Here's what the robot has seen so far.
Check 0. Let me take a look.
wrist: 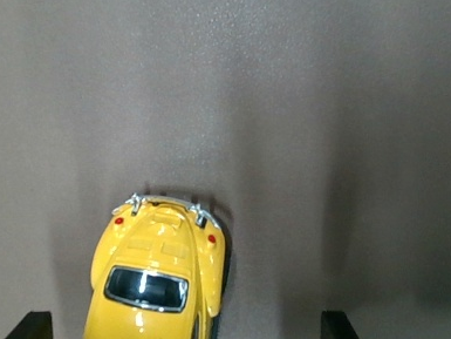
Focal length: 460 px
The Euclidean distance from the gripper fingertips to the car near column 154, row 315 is 3.3 centimetres.
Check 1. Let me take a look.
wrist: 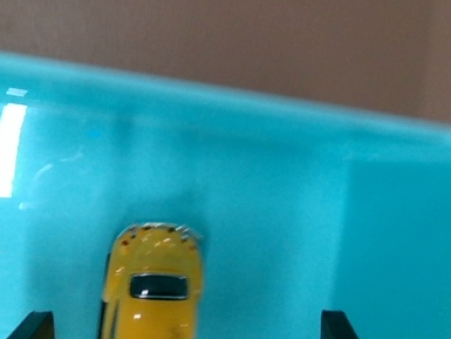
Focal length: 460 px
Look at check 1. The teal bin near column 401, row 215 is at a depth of 21.6 centimetres.
